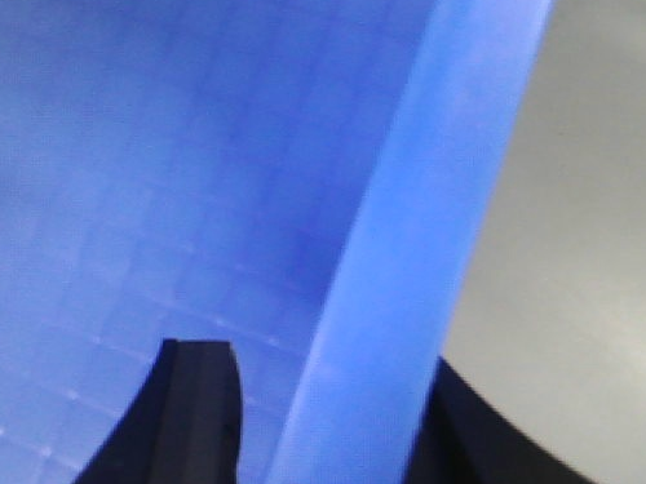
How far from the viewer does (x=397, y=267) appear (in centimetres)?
8.5

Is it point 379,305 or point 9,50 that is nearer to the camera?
point 379,305

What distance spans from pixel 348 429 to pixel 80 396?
0.198m

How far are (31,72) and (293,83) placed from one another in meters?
0.114

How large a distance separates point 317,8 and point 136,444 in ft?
0.710

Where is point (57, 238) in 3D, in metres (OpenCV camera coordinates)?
(-0.108, -0.002, 0.256)

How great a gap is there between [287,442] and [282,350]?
170mm

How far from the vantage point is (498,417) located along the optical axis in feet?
0.294

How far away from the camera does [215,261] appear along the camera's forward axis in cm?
24.9

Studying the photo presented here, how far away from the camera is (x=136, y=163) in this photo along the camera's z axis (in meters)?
0.260

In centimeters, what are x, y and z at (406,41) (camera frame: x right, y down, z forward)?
(3.4, -8.1, 25.7)

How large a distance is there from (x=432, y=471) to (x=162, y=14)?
9.35 inches

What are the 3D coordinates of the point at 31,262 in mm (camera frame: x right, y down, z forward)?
(-118, 8, 254)

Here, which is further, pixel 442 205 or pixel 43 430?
pixel 43 430

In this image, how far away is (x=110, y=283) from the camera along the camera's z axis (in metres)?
0.250

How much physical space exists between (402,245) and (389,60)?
0.186 meters

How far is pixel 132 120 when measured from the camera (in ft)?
0.866

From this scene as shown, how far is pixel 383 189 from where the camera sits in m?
0.087

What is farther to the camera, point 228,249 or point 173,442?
point 228,249

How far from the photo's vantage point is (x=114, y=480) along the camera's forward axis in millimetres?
77

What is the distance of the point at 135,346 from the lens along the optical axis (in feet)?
0.808
